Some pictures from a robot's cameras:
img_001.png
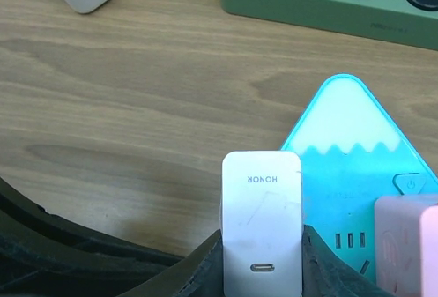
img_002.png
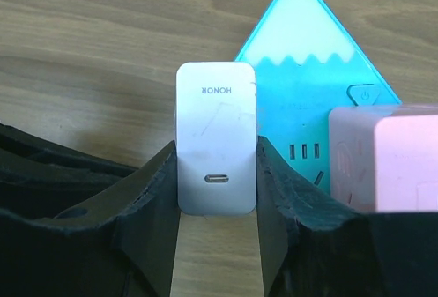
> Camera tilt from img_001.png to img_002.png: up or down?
down
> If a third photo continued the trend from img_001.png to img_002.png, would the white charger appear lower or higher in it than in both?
higher
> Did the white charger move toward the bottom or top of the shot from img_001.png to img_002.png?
top
